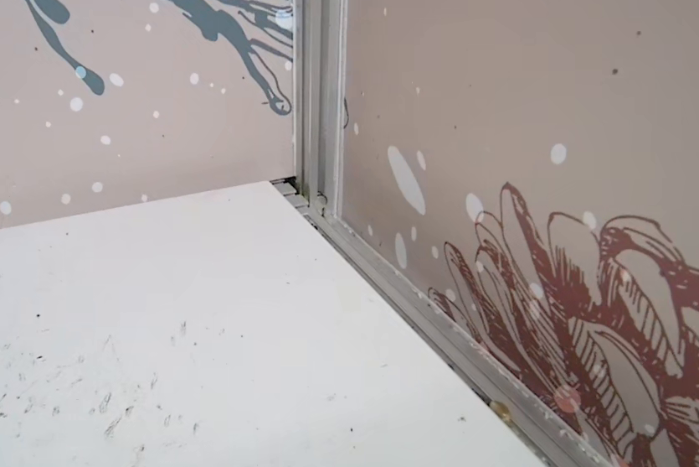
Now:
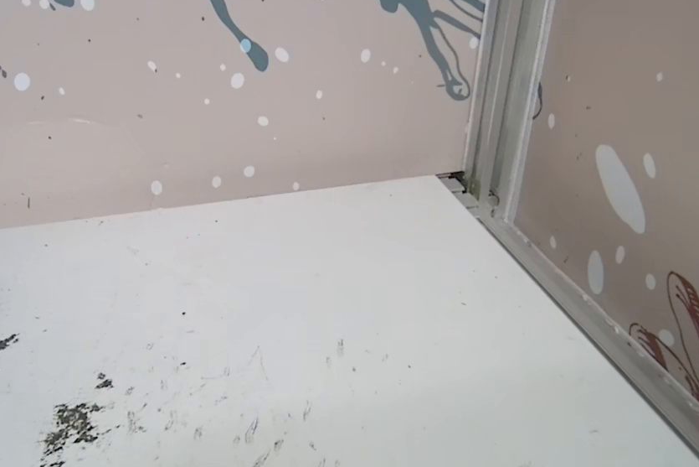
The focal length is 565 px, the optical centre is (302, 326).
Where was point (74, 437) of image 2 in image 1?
out of view
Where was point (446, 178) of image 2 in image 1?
[279, 183]
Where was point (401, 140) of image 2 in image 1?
[236, 152]
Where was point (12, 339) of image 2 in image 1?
out of view
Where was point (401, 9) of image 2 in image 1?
[221, 38]
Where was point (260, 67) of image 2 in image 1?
[97, 91]
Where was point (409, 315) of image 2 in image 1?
[243, 296]
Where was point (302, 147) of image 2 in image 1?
[145, 163]
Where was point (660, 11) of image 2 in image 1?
[412, 39]
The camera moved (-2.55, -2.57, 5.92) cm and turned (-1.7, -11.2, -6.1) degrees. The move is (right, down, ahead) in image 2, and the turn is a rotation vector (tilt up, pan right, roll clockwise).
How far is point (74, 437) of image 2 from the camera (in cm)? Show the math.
In image 1: out of view, so can't triangulate
Estimated depth ≈ 27.4 cm
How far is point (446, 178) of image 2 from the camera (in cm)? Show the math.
In image 1: (279, 183)
Lens distortion: small, but non-square pixels can throw off triangulation
Estimated depth ≈ 53.2 cm
